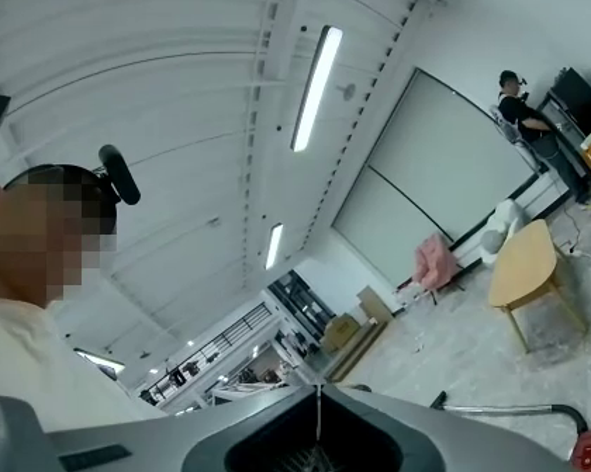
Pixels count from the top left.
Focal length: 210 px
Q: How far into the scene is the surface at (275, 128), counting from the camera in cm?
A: 217 cm
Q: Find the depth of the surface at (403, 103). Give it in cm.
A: 296 cm
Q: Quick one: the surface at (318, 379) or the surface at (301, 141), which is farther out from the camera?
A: the surface at (318, 379)
